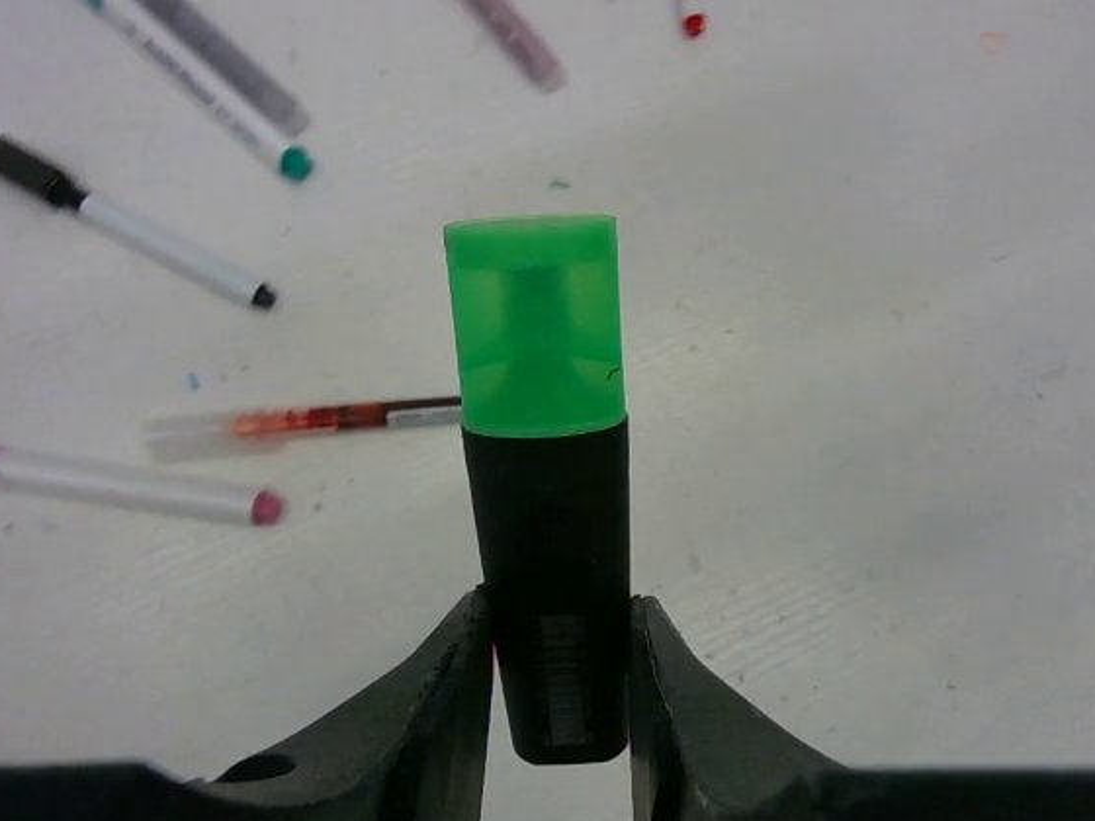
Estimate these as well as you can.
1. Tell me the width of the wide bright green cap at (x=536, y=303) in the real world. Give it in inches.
It's about 1.0 inches across.
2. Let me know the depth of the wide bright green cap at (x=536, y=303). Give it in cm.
I'd say 11.2 centimetres.
